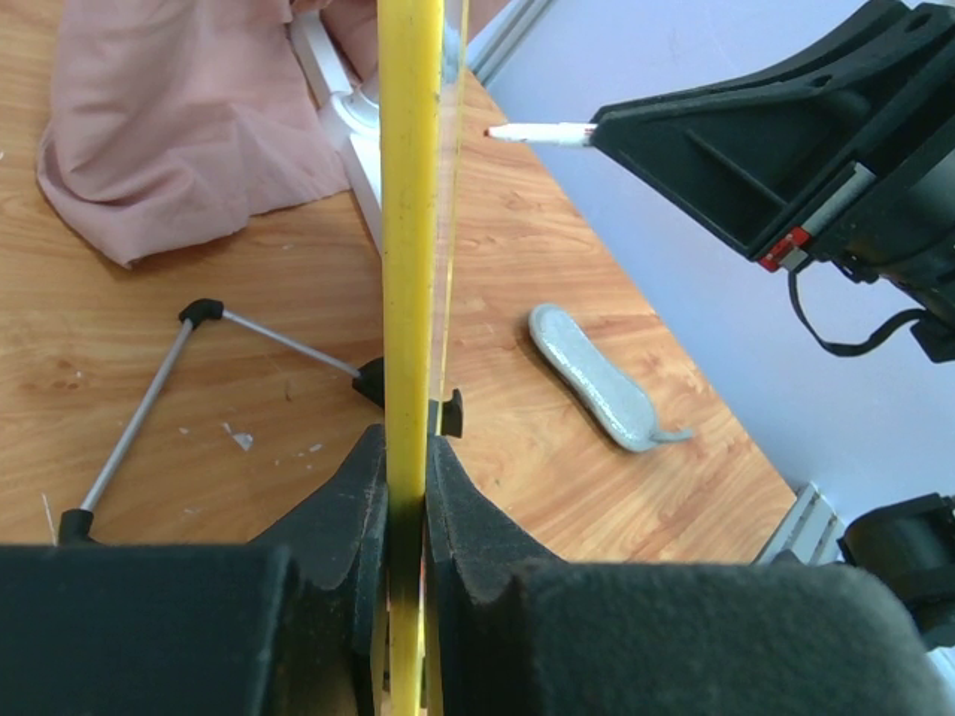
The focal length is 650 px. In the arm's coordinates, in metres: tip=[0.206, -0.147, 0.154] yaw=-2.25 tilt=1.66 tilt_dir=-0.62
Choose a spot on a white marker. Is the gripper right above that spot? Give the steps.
White marker: pixel (566, 134)
Where the gripper would land: (176, 656)
Gap right in the picture ≈ 0.051 m
Gap up in the picture ≈ 0.162 m
Picture right, in the arm's axes = (cos(yaw), sin(yaw)) = (cos(-2.25), sin(-2.25)) = (-0.628, -0.778)
Picture up, in the arm's axes = (-sin(yaw), cos(yaw)) = (0.778, -0.628)
Move = gap right × picture right + gap up × picture up = 0.051 × (-0.628, -0.778) + 0.162 × (0.778, -0.628) = (0.094, -0.141) m
Target = tip + move = (0.206, -0.147) + (0.094, -0.141) = (0.300, -0.288) m
Length of the move = √(0.094² + (-0.141)²) = 0.169 m
Lined up (within 0.02 m)? 0.169 ≥ 0.02, so no
